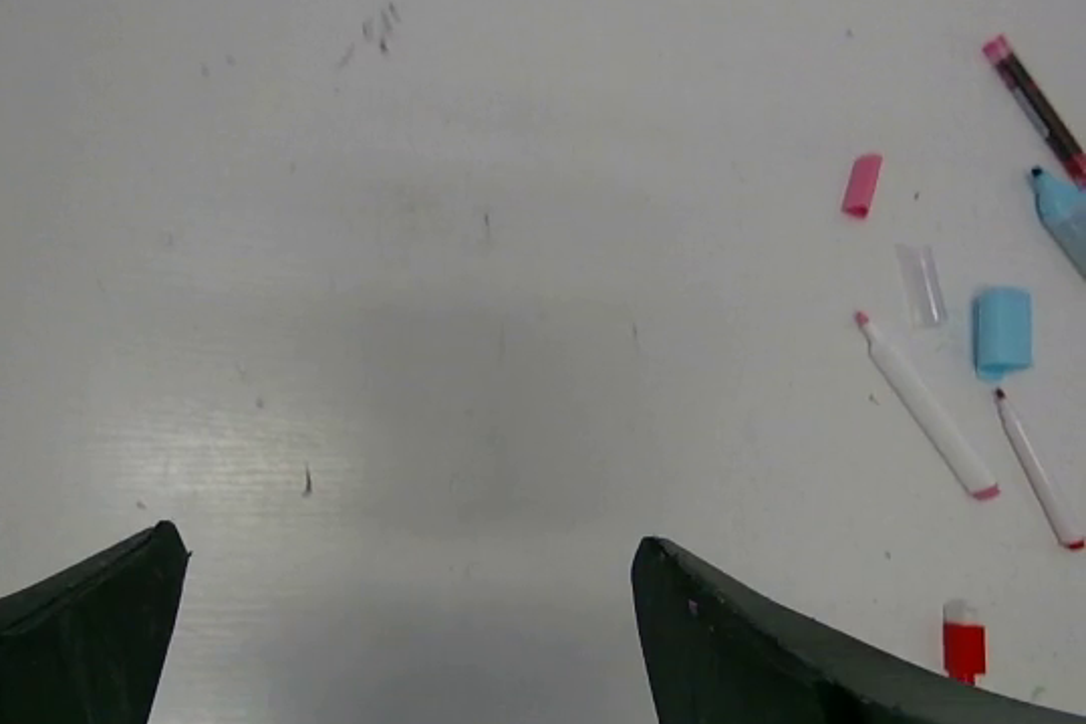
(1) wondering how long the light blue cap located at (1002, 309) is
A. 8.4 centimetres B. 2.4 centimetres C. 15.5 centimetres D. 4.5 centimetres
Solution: D. 4.5 centimetres
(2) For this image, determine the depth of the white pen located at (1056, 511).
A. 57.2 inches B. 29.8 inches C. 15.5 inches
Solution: C. 15.5 inches
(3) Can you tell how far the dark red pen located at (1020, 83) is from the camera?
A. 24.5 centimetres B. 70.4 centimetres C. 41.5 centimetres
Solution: C. 41.5 centimetres
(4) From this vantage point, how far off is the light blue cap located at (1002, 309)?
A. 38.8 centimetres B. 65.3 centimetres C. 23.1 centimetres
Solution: A. 38.8 centimetres
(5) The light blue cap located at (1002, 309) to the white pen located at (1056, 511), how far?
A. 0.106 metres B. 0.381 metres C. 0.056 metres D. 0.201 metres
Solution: A. 0.106 metres
